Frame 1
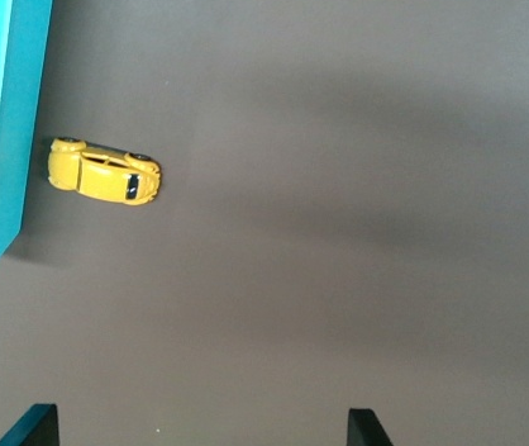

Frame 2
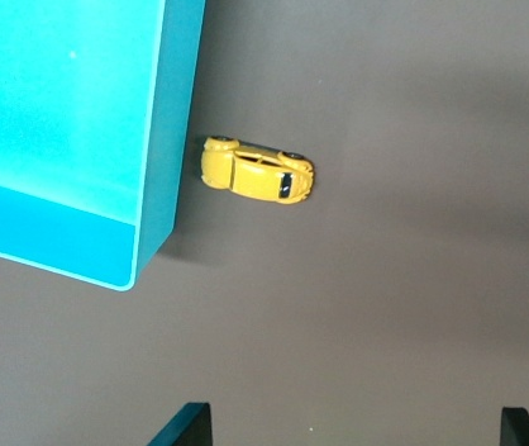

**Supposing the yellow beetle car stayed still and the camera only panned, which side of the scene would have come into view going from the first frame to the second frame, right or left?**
left

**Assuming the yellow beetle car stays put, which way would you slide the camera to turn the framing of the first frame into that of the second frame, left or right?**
left

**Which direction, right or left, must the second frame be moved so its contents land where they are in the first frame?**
left

